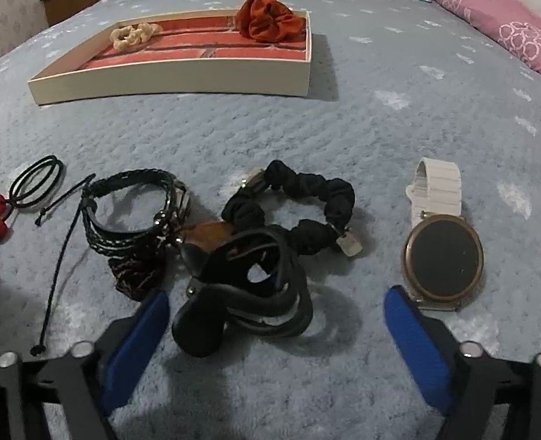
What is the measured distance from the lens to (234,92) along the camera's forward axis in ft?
0.82

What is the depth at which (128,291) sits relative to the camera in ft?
0.41

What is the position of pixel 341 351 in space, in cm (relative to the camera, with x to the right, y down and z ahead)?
(2.9, 5.5, 11.4)

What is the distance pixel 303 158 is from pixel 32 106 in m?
0.34

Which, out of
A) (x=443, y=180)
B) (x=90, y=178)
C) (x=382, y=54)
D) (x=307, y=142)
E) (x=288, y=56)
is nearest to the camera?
(x=443, y=180)

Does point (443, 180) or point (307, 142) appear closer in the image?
point (443, 180)

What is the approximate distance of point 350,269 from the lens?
14.2 centimetres

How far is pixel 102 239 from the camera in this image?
123mm

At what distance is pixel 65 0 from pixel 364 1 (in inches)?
70.95

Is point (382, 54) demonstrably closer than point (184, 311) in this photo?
No

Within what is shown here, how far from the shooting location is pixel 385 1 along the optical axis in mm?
787

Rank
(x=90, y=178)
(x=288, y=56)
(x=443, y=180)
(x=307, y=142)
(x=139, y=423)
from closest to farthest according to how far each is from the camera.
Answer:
1. (x=139, y=423)
2. (x=443, y=180)
3. (x=90, y=178)
4. (x=307, y=142)
5. (x=288, y=56)

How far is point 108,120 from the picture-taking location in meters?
0.23

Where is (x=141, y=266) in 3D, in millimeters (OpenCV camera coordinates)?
(-59, 22, 127)

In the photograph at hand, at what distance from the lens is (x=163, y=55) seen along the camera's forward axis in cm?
32.3

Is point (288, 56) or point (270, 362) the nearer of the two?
point (270, 362)

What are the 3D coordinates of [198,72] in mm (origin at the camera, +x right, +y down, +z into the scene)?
(-65, -132, 240)

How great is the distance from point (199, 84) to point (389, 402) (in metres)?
0.27

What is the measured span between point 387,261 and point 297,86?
6.72 inches

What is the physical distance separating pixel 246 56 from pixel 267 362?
1.040 ft

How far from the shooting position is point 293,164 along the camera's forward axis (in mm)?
190

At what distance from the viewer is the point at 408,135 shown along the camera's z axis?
215 millimetres

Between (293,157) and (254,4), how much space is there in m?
0.28
